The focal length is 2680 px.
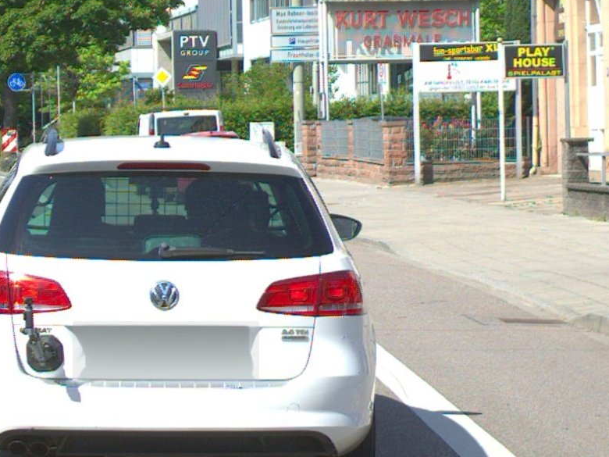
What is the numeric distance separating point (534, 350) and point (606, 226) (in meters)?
15.6

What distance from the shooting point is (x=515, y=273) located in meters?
25.3

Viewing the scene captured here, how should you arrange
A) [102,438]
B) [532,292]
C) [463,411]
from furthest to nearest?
1. [532,292]
2. [463,411]
3. [102,438]

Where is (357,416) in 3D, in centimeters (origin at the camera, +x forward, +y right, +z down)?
(967, 19, 67)

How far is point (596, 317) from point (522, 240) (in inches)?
416

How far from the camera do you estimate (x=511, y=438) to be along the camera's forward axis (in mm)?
12521

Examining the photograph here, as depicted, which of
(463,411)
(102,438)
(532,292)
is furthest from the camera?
(532,292)

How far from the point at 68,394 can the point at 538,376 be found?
650 centimetres

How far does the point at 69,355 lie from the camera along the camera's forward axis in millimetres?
9597

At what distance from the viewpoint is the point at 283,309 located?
963 centimetres

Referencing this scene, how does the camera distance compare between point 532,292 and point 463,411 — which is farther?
point 532,292

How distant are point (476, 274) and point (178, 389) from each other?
1655 cm

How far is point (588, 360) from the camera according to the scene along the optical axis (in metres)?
16.6

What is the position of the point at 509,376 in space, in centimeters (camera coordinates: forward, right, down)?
(1560, 119, 85)

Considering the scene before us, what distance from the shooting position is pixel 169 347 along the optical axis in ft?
31.8

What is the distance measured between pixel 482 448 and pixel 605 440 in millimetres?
596

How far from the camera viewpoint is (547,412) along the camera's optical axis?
13.8 metres

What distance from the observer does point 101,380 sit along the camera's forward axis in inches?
378

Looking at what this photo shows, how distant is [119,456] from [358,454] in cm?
87

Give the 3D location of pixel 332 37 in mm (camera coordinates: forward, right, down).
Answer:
(74376, 777, -5270)

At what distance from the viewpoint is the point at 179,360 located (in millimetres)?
9578
